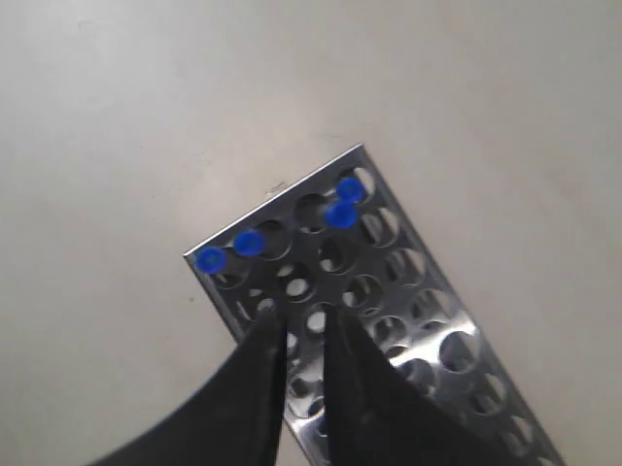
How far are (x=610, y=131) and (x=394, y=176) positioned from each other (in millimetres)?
164

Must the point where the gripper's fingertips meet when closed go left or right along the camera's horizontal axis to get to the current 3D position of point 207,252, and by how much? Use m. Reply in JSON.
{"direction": "left", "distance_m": 0.050}

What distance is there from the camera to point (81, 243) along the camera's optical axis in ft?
1.043

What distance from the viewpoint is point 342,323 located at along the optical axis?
0.105 m

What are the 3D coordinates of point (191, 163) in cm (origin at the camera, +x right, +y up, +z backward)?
(-8.0, 3.3, -32.7)

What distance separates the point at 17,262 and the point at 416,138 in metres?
0.280

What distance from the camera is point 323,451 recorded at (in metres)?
0.241

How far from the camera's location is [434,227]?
33.9 centimetres

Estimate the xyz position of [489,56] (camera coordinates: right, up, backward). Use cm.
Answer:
(12.9, 11.2, -34.8)

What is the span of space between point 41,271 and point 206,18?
0.203m

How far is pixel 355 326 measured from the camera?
10.2 centimetres

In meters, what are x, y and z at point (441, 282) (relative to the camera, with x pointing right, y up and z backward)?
(0.069, -0.037, -0.252)

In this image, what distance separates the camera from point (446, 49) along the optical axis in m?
0.346

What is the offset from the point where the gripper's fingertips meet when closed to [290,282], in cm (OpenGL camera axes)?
(-1.0, -0.4, -12.6)

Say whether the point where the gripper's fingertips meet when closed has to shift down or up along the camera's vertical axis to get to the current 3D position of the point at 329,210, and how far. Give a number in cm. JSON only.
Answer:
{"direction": "up", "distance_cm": 3.3}

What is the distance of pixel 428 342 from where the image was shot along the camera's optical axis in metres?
0.251

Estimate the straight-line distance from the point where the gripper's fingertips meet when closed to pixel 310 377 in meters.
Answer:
0.135

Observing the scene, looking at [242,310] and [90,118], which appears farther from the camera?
[90,118]

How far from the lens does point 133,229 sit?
32.1 centimetres

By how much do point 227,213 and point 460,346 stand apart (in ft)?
0.553

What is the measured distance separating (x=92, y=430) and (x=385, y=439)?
30.6 cm

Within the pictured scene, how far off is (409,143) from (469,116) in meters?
0.048

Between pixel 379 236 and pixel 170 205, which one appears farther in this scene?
pixel 170 205

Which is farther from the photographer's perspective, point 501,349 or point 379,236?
point 501,349

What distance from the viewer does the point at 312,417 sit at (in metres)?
0.242
